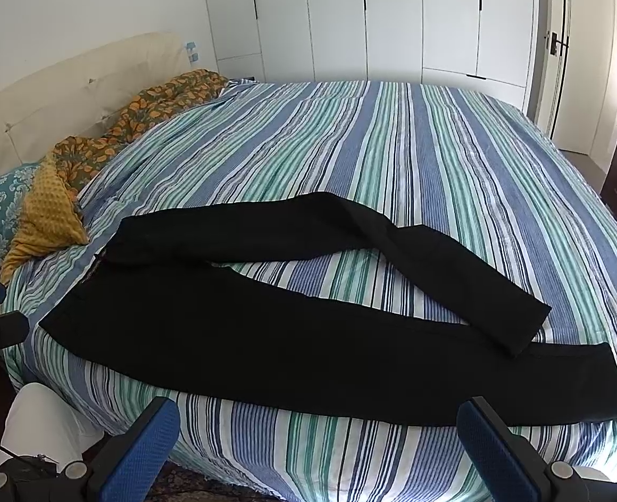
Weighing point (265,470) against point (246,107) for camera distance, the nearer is point (265,470).
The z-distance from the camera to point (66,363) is 16.5 inches.
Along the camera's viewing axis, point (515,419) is 10.7 inches out.
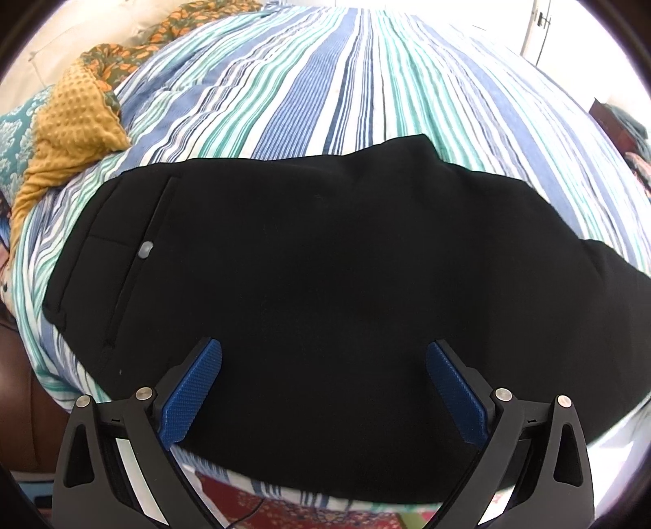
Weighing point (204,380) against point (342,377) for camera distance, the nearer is point (204,380).
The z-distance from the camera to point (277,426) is 4.0 inches.
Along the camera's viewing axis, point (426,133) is 8.9 inches out.
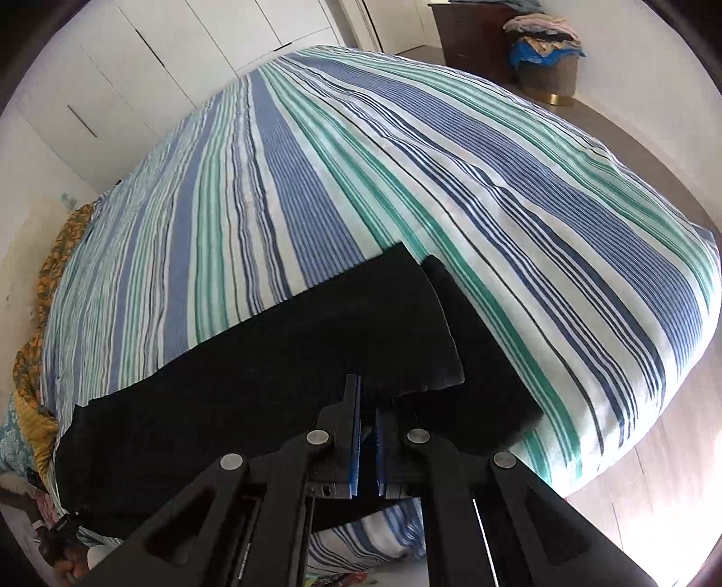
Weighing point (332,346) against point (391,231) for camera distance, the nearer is point (332,346).
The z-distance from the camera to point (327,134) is 13.4 inches.
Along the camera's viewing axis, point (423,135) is 10.9 inches out.
